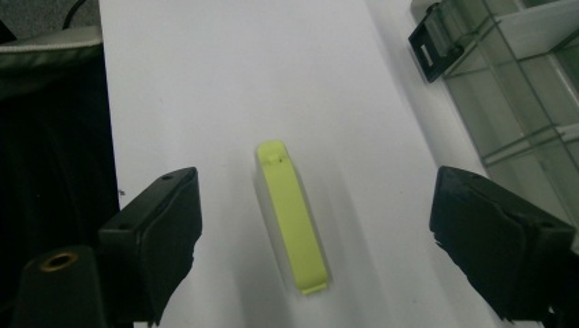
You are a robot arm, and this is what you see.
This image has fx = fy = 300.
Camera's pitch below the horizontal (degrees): 74 deg
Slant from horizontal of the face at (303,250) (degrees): 2 deg
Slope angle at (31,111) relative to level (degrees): 48 deg
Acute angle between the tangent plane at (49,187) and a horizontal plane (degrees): 59 deg
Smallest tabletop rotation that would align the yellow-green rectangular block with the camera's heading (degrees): 21 deg
